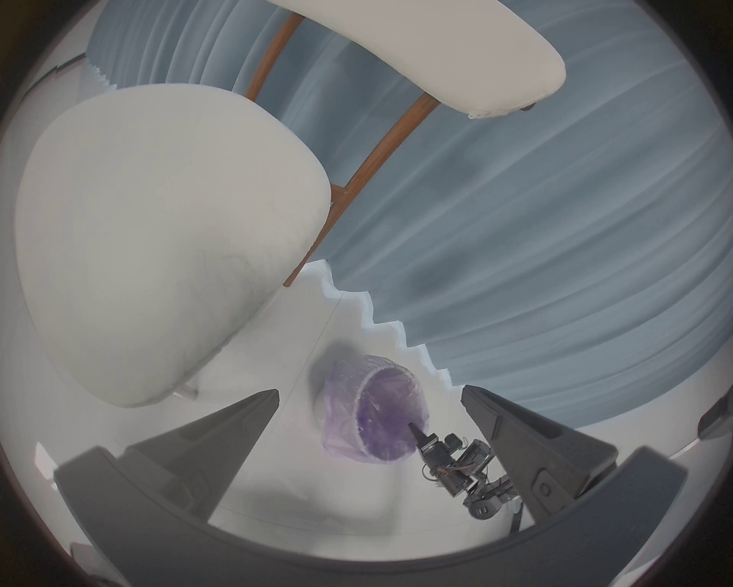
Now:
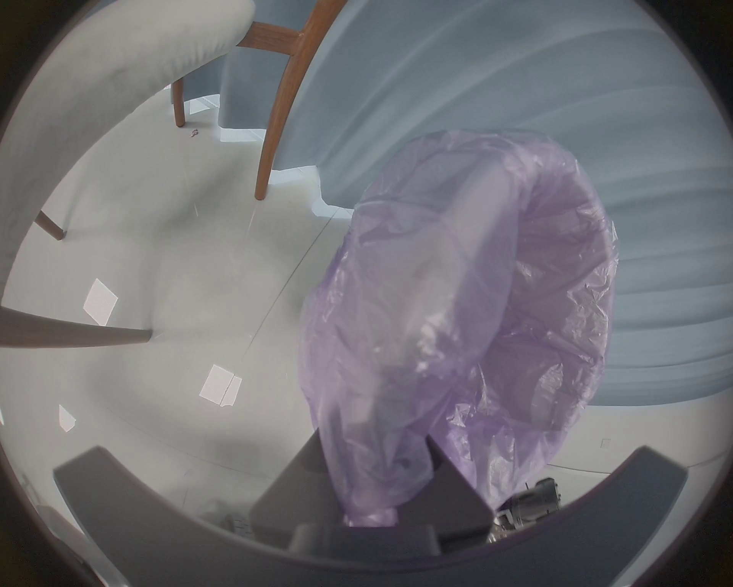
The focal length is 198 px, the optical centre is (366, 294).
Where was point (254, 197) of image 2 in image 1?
[280, 285]
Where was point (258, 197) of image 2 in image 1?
[285, 285]
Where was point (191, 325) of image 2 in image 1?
[233, 389]
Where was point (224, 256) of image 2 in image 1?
[260, 332]
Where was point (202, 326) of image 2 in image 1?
[243, 390]
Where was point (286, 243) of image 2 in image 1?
[307, 322]
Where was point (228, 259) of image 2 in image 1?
[263, 335]
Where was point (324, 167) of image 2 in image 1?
[333, 260]
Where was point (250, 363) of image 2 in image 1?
[284, 421]
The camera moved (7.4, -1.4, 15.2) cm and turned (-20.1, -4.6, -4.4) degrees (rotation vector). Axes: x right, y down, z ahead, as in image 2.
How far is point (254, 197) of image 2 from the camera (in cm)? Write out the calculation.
In image 1: (280, 285)
Lens distortion: too large to triangulate
Estimated depth ~ 45.5 cm
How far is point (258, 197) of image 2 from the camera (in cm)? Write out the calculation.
In image 1: (285, 285)
Lens distortion: too large to triangulate
Estimated depth ~ 44.5 cm
